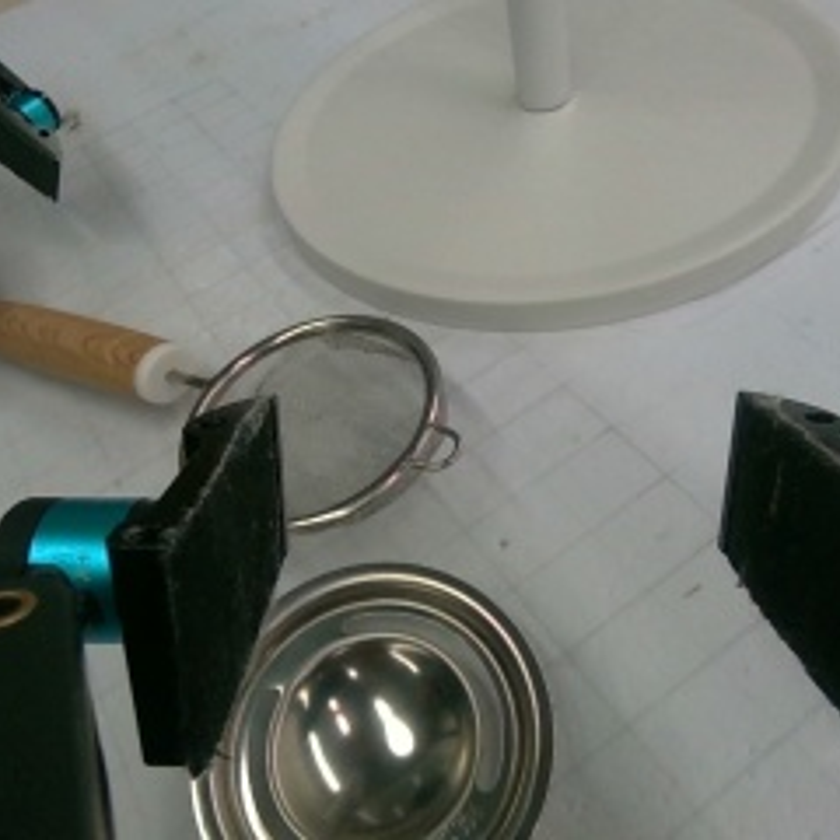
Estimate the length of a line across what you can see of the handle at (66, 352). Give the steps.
True span ≈ 1.9 cm
Opposite edges: (61, 376), (76, 315)
Apparent span = √((76 - 61)² + (376 - 315)²) = 63 px
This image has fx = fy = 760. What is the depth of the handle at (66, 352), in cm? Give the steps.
Depth = focal length × true span / apparent span = 760 × 1.9 / 63 = 22.9 cm
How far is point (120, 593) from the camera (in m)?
0.07
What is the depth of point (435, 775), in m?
0.14
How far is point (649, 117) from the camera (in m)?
0.25
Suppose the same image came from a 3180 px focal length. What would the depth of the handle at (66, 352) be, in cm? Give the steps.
Depth = focal length × true span / apparent span = 3180 × 1.9 / 63 = 95.9 cm
